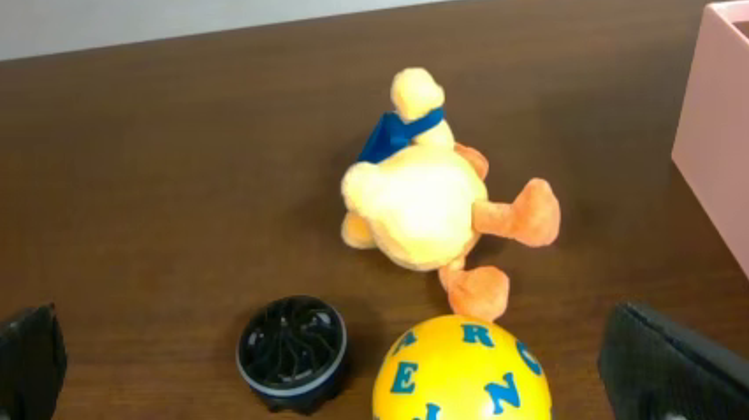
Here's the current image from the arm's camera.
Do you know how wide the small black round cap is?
5.0 centimetres

